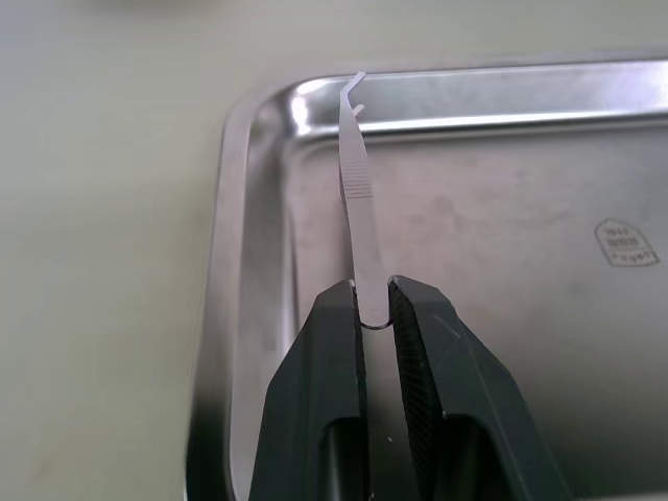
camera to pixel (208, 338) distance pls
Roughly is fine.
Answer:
The depth is 107 millimetres.
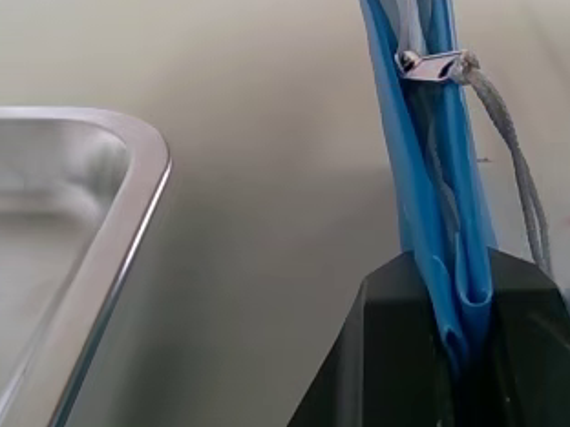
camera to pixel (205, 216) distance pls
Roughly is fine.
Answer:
The depth is 232 millimetres.
